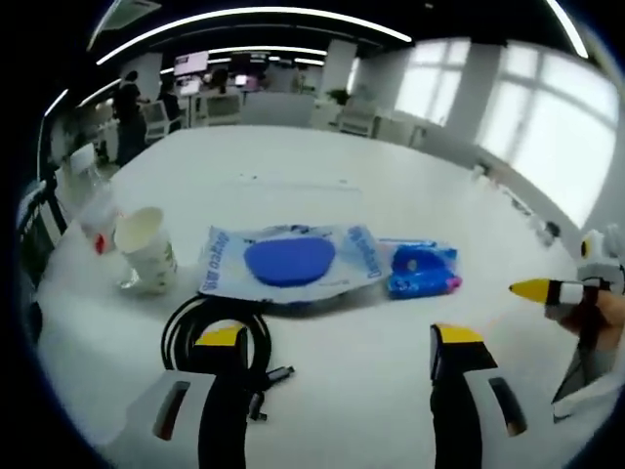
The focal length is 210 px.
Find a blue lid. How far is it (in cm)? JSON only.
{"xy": [280, 263], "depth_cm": 23.3}
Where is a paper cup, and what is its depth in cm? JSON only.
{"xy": [159, 273], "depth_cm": 15.8}
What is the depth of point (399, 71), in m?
3.12
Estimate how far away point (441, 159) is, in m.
1.07
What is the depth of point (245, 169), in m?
0.44
